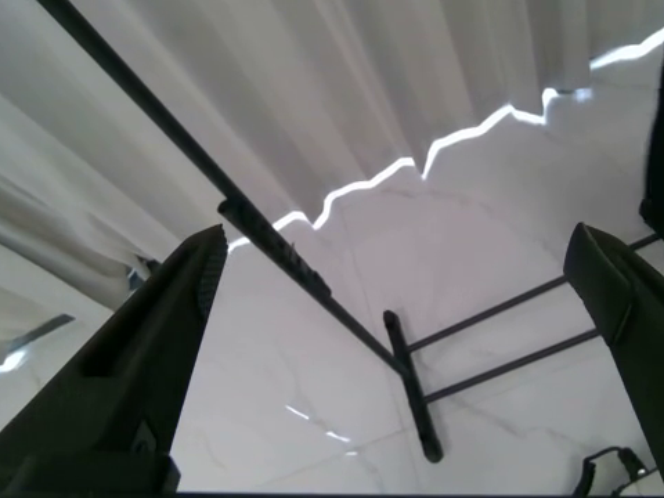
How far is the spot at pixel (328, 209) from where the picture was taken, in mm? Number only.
1605
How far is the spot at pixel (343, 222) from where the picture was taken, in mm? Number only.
1545
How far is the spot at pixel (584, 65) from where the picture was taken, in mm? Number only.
1320
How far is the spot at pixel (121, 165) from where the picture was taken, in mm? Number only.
1347
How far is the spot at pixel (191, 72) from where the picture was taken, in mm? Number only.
1195
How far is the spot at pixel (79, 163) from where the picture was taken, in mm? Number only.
1295
